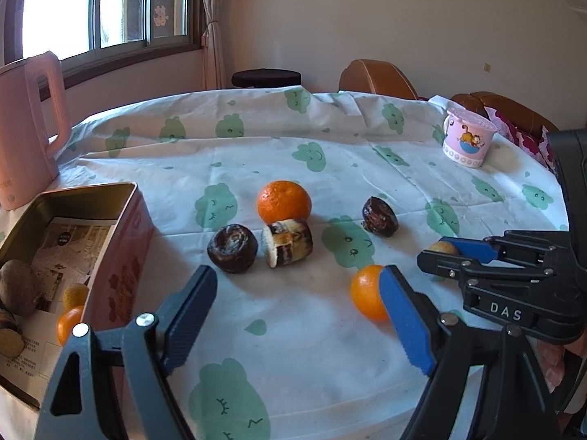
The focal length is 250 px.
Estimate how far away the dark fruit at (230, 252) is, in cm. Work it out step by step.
Real size ≈ 3.5 cm
Opposite edges: (219, 267), (248, 229)
Size in the image = √((248 - 219)² + (267 - 229)²) = 48 px
Distance = focal length × real size / size in the image = 250 × 3.5 / 48 = 18.2 cm
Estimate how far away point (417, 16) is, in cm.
170.2
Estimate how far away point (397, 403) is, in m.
0.102
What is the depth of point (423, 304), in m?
0.075
